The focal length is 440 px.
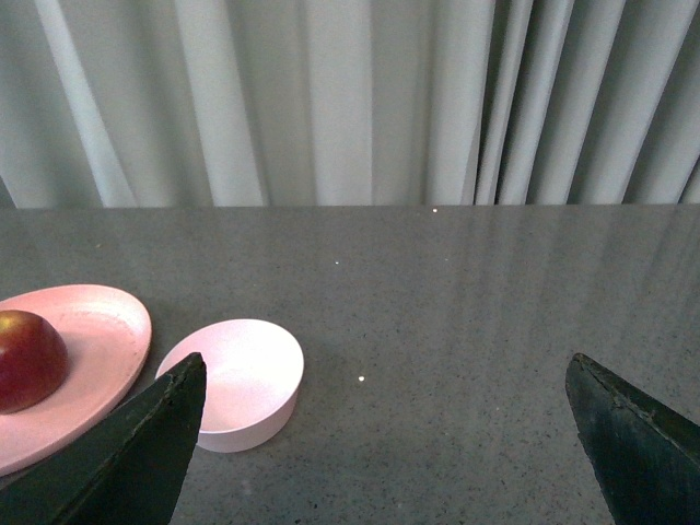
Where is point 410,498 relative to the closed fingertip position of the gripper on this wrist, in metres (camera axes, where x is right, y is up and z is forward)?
(0.036, -0.146, 0.216)

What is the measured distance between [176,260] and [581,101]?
0.617 metres

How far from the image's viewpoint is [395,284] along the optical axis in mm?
546

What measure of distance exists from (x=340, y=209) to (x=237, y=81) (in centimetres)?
25.4

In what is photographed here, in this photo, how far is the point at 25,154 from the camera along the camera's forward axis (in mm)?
720

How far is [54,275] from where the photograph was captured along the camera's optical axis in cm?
57.5

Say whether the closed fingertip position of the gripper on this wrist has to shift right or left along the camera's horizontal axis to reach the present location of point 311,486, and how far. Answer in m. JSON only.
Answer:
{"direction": "left", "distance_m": 0.037}

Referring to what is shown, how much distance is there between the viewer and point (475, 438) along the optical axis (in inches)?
14.10

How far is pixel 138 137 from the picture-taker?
26.84 inches

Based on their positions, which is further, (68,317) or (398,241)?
(398,241)

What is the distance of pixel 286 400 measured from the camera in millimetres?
350

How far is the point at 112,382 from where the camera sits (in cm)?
40.8

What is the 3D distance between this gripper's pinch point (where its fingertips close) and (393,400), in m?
0.308

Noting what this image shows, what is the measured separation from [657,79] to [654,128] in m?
0.093

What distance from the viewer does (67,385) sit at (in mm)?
406

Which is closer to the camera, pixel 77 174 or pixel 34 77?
pixel 34 77

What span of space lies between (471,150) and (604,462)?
0.637 m

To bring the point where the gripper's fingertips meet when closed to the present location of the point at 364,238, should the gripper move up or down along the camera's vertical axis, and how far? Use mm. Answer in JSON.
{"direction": "up", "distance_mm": 65}

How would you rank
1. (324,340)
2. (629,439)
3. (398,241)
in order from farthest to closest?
(398,241), (324,340), (629,439)

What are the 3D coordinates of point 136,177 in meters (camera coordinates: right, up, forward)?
(-0.357, 0.150, 0.722)

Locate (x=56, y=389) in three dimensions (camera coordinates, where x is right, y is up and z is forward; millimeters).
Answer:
(-273, -114, 401)

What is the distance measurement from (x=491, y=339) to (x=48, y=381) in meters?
0.428

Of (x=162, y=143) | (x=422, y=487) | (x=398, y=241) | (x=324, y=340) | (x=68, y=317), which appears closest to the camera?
(x=422, y=487)

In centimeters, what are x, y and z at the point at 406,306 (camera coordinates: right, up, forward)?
(6.5, -4.5, 50.8)

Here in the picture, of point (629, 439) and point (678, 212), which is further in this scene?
point (678, 212)

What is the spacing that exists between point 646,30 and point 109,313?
0.765m

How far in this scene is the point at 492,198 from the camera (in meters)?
0.730
